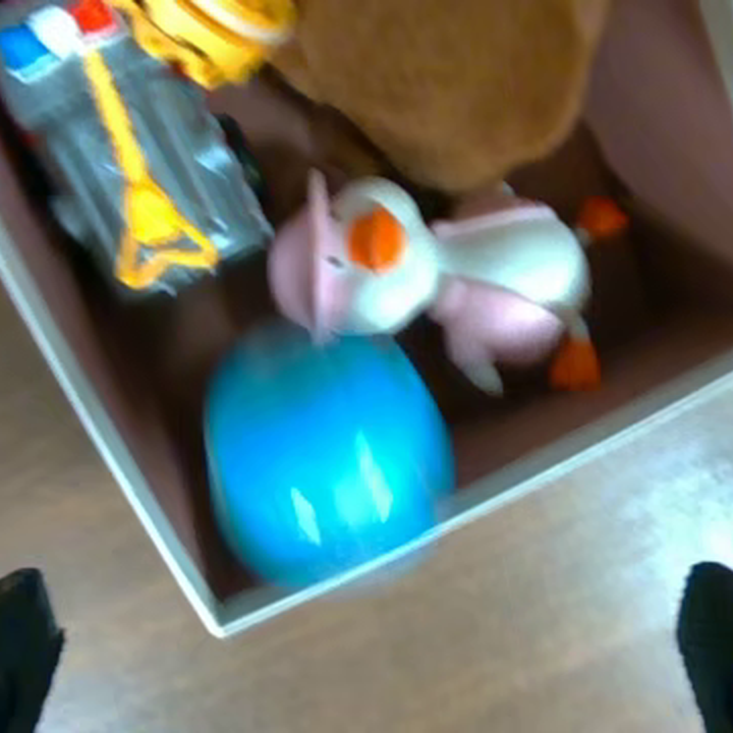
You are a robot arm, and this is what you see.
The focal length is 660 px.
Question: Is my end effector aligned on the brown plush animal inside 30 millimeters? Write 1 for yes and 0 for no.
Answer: 0

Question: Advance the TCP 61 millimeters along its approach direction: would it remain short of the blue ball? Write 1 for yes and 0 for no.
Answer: 1

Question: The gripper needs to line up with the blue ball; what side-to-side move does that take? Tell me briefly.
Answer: My estimate is 13 millimeters left.

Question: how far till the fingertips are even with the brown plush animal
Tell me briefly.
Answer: About 126 millimeters along the axis.

